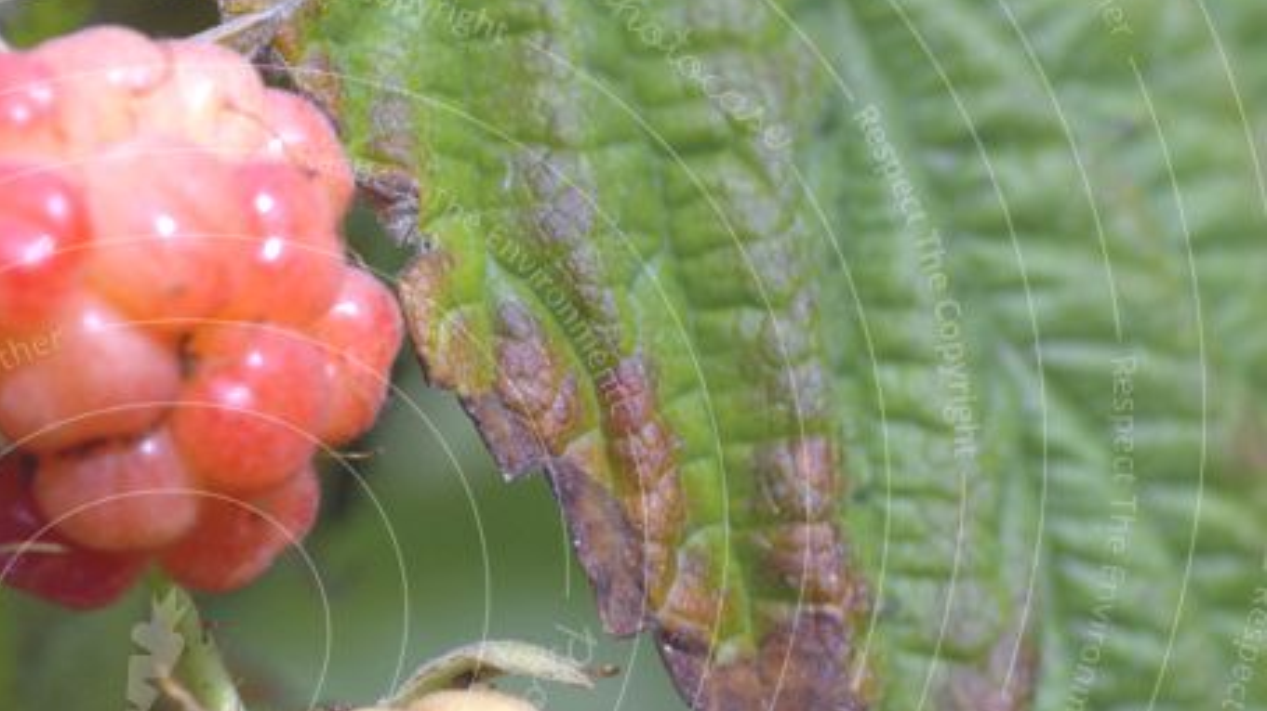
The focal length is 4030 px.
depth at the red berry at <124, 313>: 10.7 centimetres.
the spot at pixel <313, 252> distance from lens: 10.8 centimetres.
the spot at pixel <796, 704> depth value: 11.7 centimetres.
